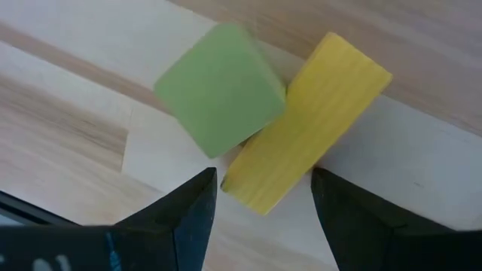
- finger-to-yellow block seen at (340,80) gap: 5.3 cm.
